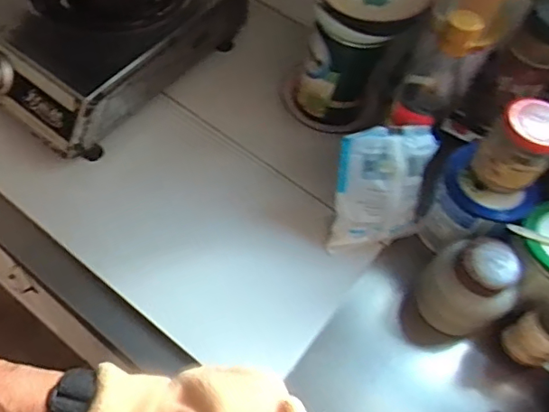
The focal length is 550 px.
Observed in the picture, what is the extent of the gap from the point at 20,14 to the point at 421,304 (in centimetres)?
63.6

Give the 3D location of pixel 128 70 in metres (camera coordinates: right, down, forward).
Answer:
(-0.180, -0.167, 0.653)

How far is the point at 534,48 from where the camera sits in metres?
0.643

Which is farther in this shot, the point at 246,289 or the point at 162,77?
the point at 246,289

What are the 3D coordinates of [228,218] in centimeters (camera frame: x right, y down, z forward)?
(-6.8, 1.7, 79.3)

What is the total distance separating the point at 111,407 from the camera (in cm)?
31.7

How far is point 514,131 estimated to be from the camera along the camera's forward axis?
0.590 meters

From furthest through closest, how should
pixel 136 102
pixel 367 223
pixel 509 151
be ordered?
pixel 136 102
pixel 367 223
pixel 509 151

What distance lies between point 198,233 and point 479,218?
1.253 feet

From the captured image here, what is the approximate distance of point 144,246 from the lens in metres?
0.811

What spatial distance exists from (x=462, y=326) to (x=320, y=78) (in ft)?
1.136

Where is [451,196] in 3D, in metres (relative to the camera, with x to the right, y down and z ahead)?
(0.201, -0.011, 0.655)

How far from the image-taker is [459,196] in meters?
0.649

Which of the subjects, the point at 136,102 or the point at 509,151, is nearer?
the point at 509,151

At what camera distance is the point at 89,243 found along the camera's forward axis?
2.616 ft

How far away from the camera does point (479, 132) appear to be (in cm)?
68.1

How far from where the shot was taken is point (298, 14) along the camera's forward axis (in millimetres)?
888

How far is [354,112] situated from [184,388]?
1.887 feet

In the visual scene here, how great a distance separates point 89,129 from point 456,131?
17.87 inches

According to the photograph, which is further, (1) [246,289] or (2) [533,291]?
(1) [246,289]

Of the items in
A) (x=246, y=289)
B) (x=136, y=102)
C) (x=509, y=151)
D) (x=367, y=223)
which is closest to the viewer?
(x=509, y=151)

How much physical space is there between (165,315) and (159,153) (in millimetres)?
247

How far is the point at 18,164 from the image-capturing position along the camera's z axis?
74.6 centimetres
